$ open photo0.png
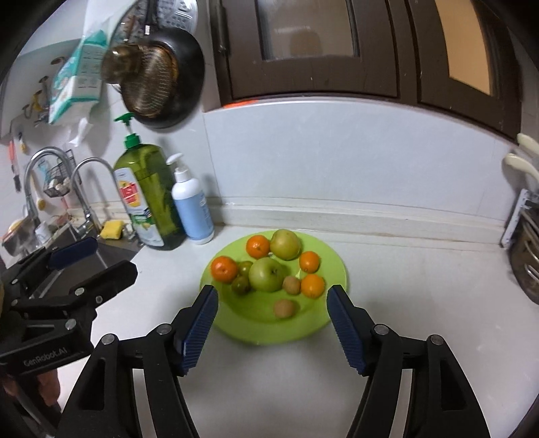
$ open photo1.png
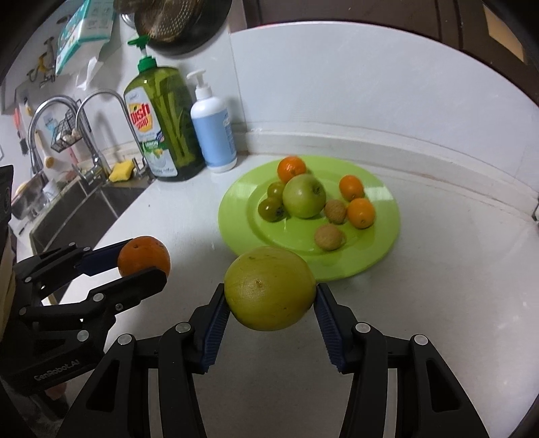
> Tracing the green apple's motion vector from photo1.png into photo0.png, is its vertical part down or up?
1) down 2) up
1)
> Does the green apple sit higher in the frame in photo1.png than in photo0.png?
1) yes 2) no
1)
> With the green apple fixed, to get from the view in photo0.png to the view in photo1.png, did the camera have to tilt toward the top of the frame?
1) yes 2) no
2)
